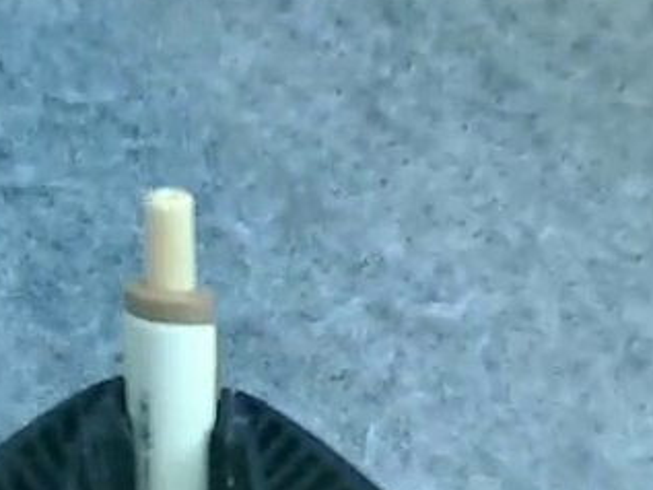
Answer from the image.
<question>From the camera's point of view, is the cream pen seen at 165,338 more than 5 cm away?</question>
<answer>Yes</answer>
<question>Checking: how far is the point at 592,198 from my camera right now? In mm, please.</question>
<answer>193 mm</answer>
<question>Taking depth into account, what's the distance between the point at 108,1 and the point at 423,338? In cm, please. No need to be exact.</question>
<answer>9 cm</answer>
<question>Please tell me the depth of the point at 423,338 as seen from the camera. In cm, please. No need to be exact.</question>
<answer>18 cm</answer>
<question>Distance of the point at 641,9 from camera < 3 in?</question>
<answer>No</answer>
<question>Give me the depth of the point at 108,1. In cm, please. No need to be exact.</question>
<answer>18 cm</answer>
